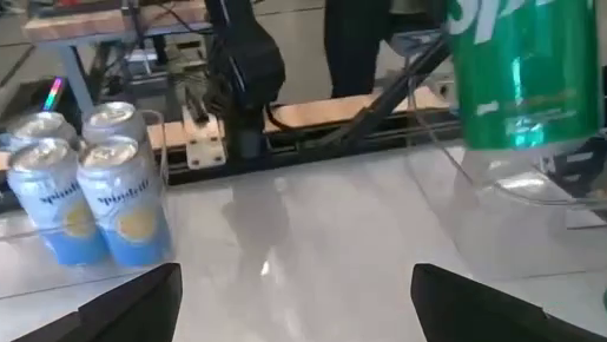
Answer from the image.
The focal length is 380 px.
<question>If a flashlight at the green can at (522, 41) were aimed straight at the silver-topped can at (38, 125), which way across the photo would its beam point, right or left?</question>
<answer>left</answer>
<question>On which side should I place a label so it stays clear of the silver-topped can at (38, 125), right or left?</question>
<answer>right</answer>
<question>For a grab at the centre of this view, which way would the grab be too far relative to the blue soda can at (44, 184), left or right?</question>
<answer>right</answer>
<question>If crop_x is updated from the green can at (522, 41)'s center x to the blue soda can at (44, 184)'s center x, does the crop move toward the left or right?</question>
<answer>left</answer>
